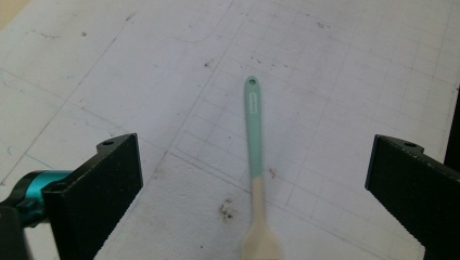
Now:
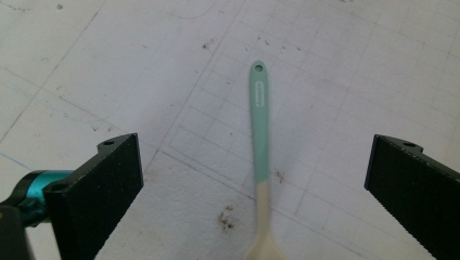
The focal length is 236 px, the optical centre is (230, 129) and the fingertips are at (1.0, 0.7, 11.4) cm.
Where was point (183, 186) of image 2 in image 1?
[188, 183]
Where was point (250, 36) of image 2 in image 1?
[244, 56]
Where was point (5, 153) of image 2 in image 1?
[35, 156]
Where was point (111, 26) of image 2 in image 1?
[126, 49]
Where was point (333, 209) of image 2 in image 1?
[319, 200]
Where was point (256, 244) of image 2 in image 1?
[252, 231]
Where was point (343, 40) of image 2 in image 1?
[323, 58]
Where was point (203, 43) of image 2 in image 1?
[205, 62]
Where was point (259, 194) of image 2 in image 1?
[254, 188]
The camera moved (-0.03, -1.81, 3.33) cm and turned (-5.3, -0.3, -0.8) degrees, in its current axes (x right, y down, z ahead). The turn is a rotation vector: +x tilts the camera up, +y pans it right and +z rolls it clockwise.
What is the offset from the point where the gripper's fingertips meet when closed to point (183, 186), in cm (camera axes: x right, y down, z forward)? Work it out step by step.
Same point in image 1: (188, 183)
Lens distortion: small
With the camera's turn undone = (188, 183) rotated by (5.3, 0.3, 0.8) degrees = (189, 160)
Parallax in y = 160 - 186 = -26 px
Pixels from centre = 160 - 129 = 31 px
Depth = (focal length * move down - pixels from centre * move ahead) / parallax = (236 * (-1.81) - 31 * 3.33) / (-26) = (-427.16 - 103.23) / (-26) = -530.39 / (-26) = 20.4 cm
Right of the camera = (x - centre x) * depth / focal length = (183 - 230) * 20.4 / 236 = -4.1 cm
Down from the camera = (y - centre y) * depth / focal length = (186 - 129) * 20.4 / 236 = 4.9 cm
From the fingertips = (right, down, depth) - fingertips = (-4.1, 4.9, 20.4) - (1.0, 0.7, 11.4) = (-5.1, 4.2, 9.0) cm
If I closed now, would that point be between the fingertips? no
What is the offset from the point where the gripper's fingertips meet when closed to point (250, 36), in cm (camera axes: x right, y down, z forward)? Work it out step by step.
Same point in image 1: (244, 56)
Lens distortion: small
With the camera's turn undone = (244, 56) rotated by (5.3, 0.3, 0.8) degrees = (247, 31)
Parallax in y = 31 - 36 = -5 px, too small to triangulate
Depth ~ 22.6 cm
Right of the camera = (x - centre x) * depth / focal length = (250 - 230) * 22.6 / 236 = 1.9 cm
Down from the camera = (y - centre y) * depth / focal length = (36 - 129) * 22.6 / 236 = -8.9 cm
From the fingertips = (right, down, depth) - fingertips = (1.9, -8.9, 22.6) - (1.0, 0.7, 11.4) = (0.9, -9.6, 11.2) cm
If I closed now, would that point be between the fingertips? no
